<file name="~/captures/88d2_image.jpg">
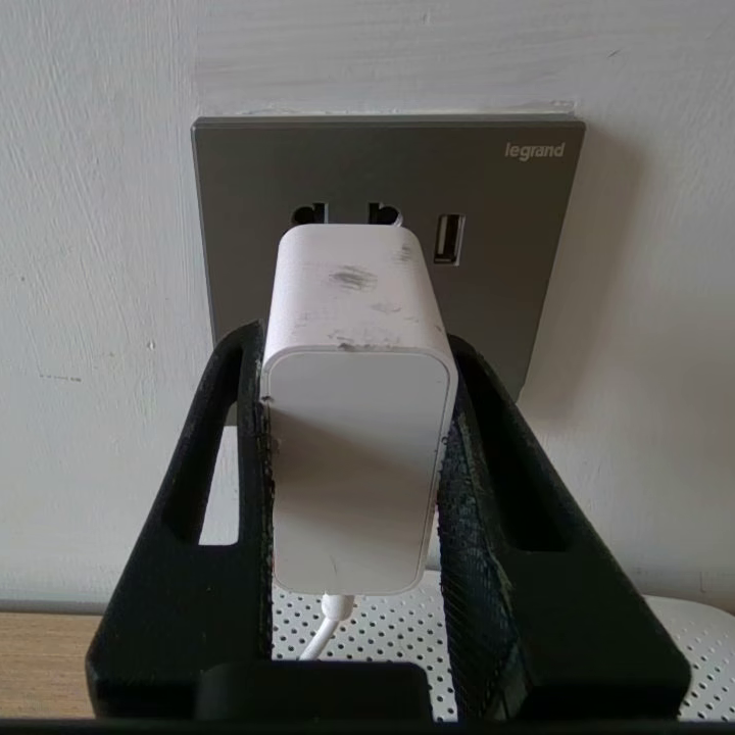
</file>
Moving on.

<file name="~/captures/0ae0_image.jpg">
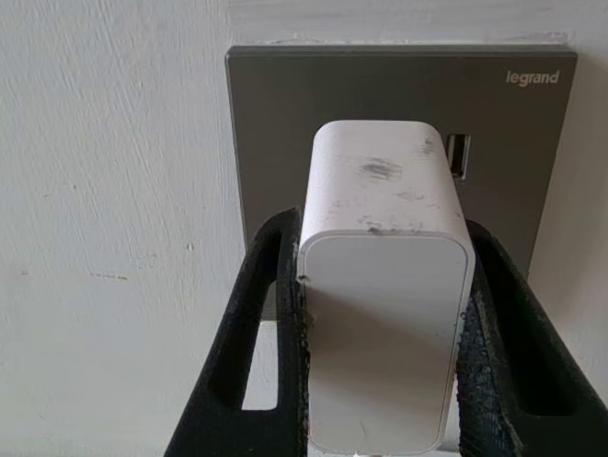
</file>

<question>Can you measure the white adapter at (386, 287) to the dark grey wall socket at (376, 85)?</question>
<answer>6.2 cm</answer>
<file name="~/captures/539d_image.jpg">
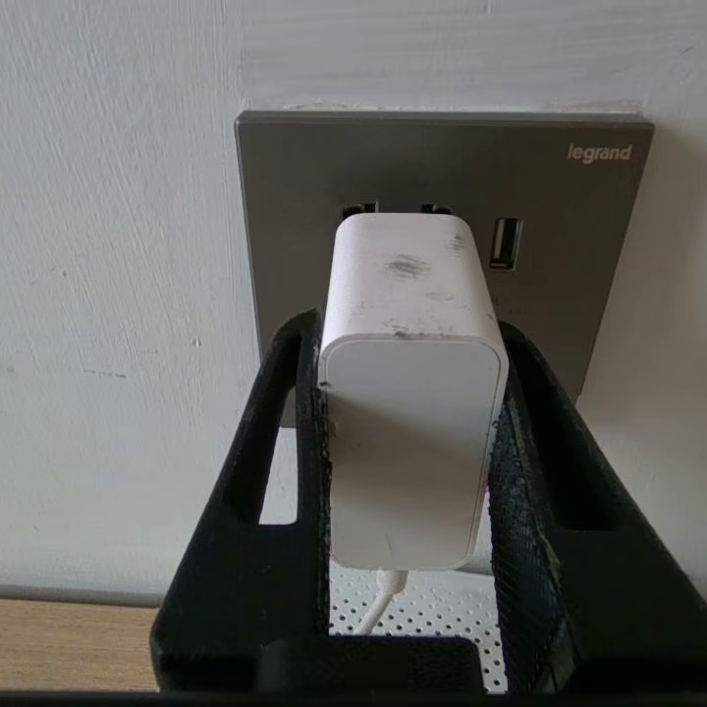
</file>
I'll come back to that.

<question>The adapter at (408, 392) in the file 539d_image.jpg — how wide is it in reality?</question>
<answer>I'd put it at 2.9 cm.</answer>
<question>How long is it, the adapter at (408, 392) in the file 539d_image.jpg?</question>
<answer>Around 7.2 cm long.</answer>
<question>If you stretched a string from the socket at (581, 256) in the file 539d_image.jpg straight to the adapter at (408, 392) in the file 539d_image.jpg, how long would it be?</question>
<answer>About 6.3 cm.</answer>
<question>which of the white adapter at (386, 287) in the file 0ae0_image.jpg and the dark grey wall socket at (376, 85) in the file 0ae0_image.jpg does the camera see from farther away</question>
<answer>The dark grey wall socket, by depth.</answer>
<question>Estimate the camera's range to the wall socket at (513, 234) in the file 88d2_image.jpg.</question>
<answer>I'd estimate 15.2 cm.</answer>
